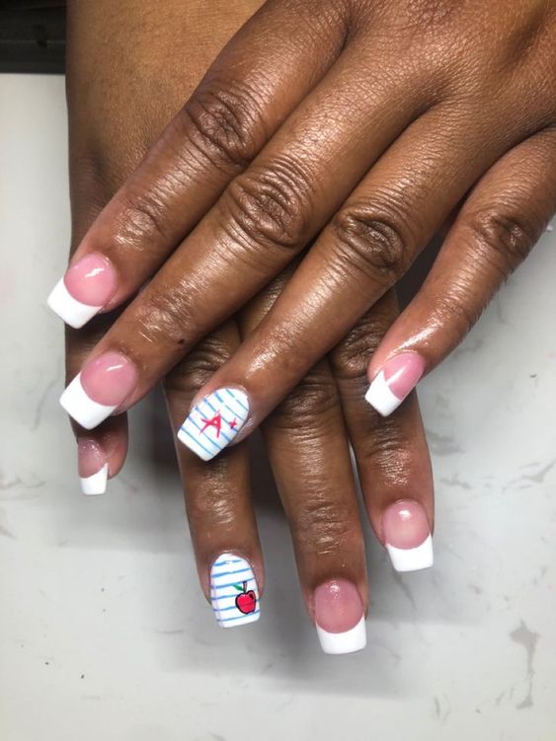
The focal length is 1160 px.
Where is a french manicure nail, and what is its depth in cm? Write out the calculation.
Location: (99, 389)
Endpoints: (71, 416), (128, 359)
Apparent size = √((128 - 71)² + (416 - 359)²) = 81 px
True size ≈ 1.9 cm
Distance from the camera = focal length × true size / apparent size = 1160 × 1.9 / 81 = 27.2 cm
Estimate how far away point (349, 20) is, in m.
0.275
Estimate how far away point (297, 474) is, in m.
0.287
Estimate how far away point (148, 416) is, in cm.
32.2
